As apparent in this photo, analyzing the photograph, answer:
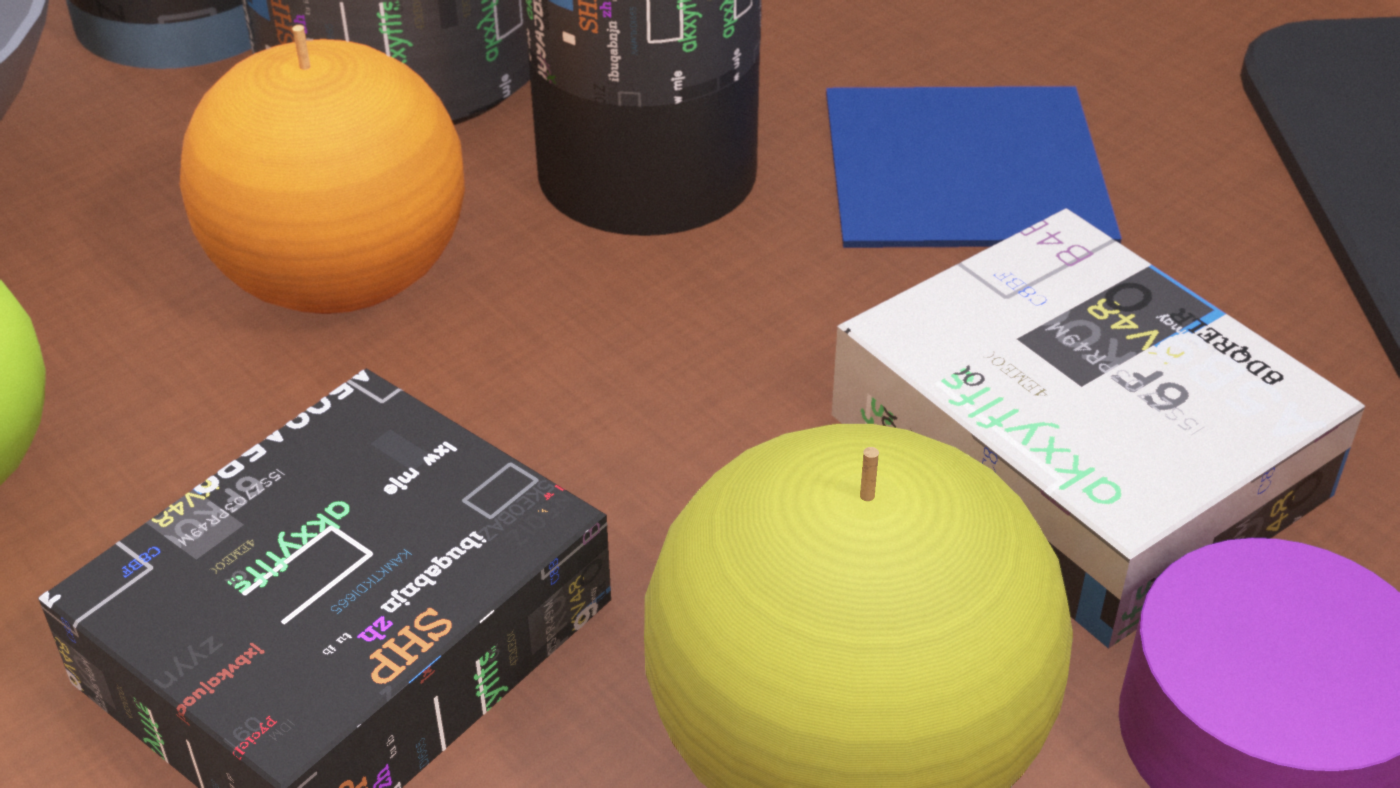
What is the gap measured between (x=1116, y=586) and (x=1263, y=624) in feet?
0.097

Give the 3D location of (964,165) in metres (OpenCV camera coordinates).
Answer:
(0.072, -0.062, 0.479)

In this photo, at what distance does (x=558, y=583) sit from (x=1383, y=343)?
0.697 feet

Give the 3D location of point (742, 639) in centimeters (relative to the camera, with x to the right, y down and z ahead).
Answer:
(0.7, 4.0, 28.5)

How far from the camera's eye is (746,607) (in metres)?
0.286

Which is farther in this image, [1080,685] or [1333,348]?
[1333,348]

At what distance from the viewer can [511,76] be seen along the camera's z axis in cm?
49.5

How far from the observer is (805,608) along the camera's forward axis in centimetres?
28.2

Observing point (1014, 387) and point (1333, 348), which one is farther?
point (1333, 348)

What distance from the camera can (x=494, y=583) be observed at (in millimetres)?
335

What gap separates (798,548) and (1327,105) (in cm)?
27.4

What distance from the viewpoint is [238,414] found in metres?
0.410

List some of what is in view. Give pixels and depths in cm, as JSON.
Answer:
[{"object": "box", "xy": [1101, 407], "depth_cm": 36.9}]

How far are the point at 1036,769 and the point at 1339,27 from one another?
0.282 meters

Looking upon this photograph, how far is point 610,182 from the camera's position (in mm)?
450

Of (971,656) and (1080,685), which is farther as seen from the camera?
(1080,685)

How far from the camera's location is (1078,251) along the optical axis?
1.340ft

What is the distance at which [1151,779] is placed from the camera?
1.089ft
